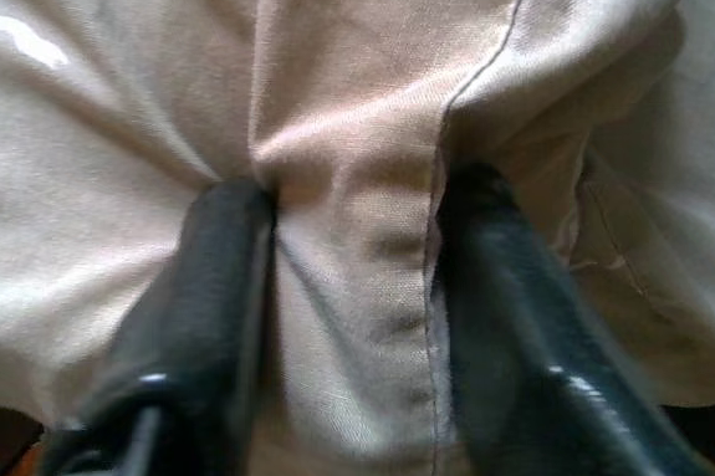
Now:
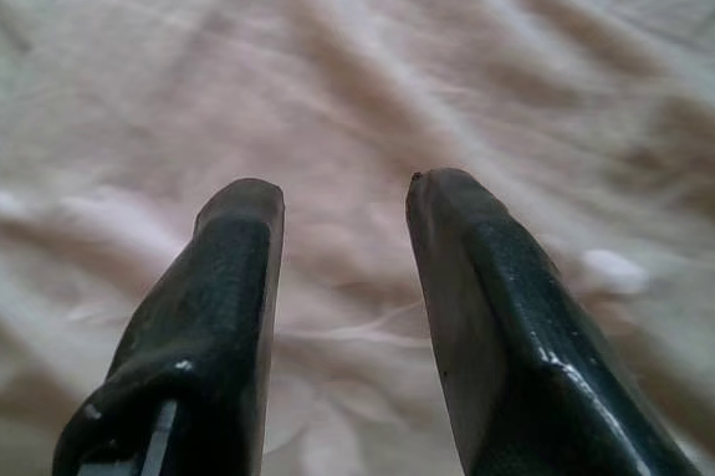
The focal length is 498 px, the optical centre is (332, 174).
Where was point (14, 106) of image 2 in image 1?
out of view
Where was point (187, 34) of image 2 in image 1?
out of view
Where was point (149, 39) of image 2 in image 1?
out of view
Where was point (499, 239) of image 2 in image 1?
on the gripper
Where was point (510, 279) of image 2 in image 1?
on the gripper
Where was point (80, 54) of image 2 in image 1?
out of view
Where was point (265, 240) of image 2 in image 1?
on the gripper
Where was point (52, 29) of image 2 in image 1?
out of view
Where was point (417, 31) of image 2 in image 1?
out of view
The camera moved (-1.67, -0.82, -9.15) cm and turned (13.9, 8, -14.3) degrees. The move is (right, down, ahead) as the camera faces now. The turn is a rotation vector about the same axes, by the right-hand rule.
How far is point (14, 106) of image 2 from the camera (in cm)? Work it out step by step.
Match in image 1: out of view, so can't triangulate
Depth ≈ 17.6 cm
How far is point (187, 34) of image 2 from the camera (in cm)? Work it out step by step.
Match in image 1: out of view, so can't triangulate
Depth ≈ 18.3 cm
